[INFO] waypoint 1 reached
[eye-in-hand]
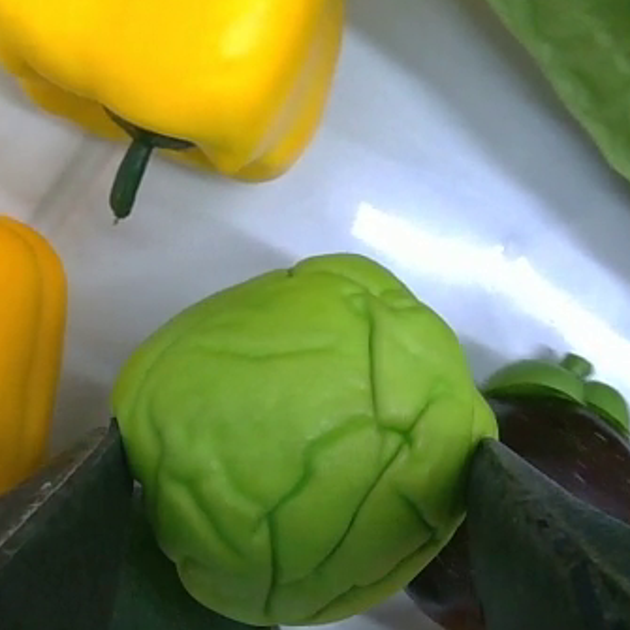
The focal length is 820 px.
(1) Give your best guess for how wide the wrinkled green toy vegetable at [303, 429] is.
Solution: 2.3 inches
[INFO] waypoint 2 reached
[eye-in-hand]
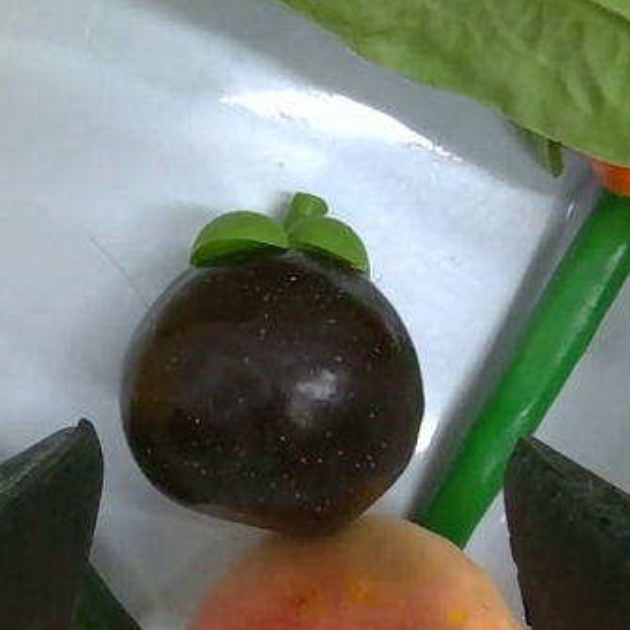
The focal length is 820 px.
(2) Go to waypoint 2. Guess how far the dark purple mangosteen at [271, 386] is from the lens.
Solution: 6.0 inches
